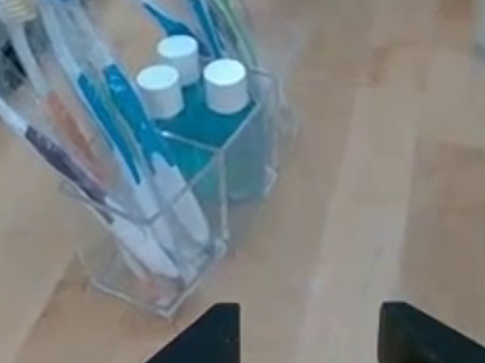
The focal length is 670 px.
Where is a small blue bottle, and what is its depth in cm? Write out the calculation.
Location: (231, 125)
Edges: (203, 141), (262, 120)
Apparent size = sqrt((262 - 203)^2 + (141 - 120)^2) = 63 px
Actual size: about 3.4 cm
Distance from the camera = focal length * actual size / apparent size = 670 * 3.4 / 63 = 36.2 cm
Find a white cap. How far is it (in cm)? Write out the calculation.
Location: (226, 73)
Edges: (223, 58), (228, 112)
Apparent size = sqrt((228 - 223)^2 + (112 - 58)^2) = 54 px
Actual size: about 2.9 cm
Distance from the camera = focal length * actual size / apparent size = 670 * 2.9 / 54 = 36.0 cm
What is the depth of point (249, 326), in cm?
36.0
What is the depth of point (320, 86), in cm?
49.8
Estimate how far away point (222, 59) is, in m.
0.374
